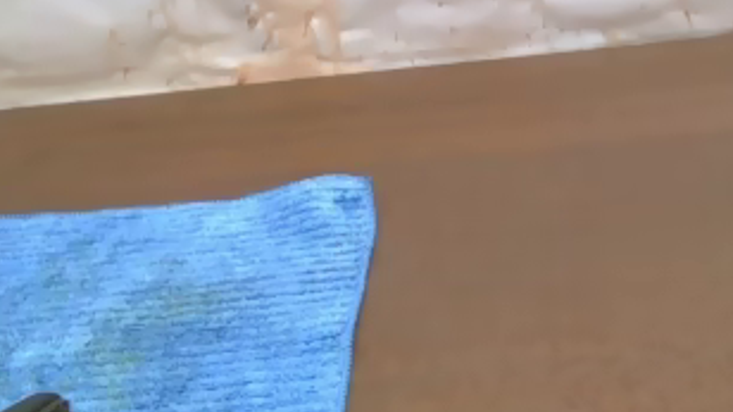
The camera is separated from pixel 405,1 by 23.1in.
Relative to the camera, pixel 34,367 sits at a depth of 14.7in.
In the real scene, pixel 339,148 and pixel 658,227 are separated by 8.5in, point to point.
The camera is separated from pixel 658,227 by 15.5in.
For pixel 579,191 versus pixel 731,60, closer to the camera is pixel 579,191.
When pixel 103,256 and pixel 339,148 are compared by camera distance, the farther is pixel 339,148.
